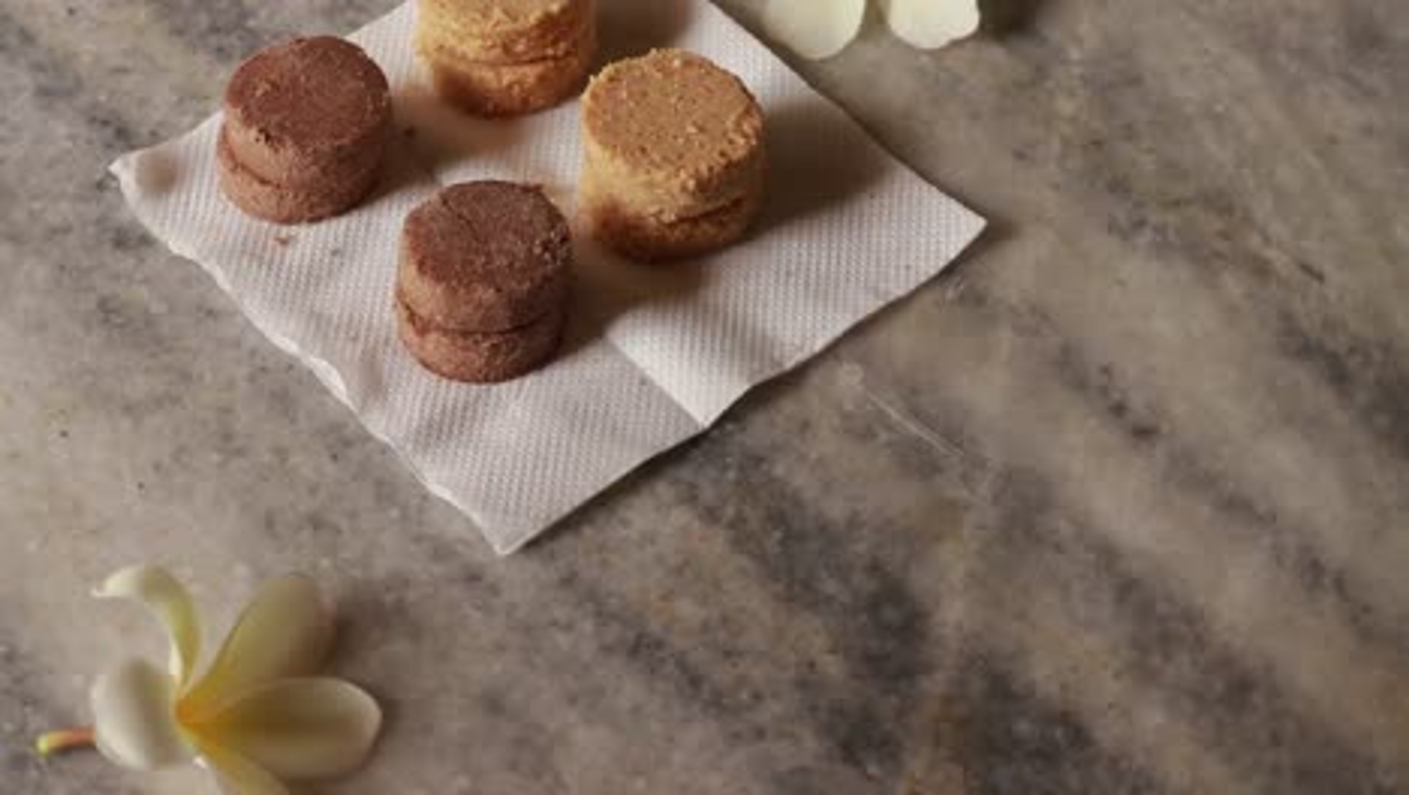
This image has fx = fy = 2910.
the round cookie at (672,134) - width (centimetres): 4
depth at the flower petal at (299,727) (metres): 0.60
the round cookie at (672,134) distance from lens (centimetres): 67
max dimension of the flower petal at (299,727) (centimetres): 4
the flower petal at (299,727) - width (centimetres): 2
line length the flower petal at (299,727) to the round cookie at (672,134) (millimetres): 163
